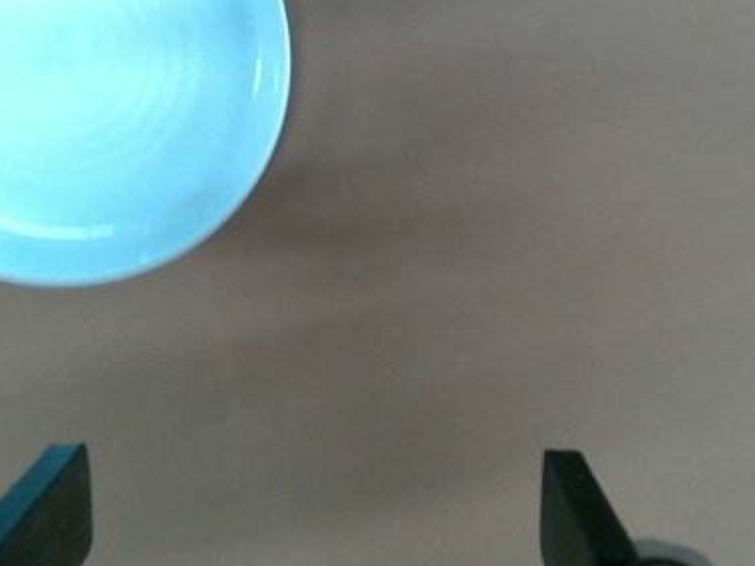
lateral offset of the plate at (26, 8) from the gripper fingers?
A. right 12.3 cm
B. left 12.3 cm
B.

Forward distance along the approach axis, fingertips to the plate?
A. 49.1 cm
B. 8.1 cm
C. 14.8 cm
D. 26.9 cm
C.

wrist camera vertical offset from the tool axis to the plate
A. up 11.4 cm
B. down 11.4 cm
A.

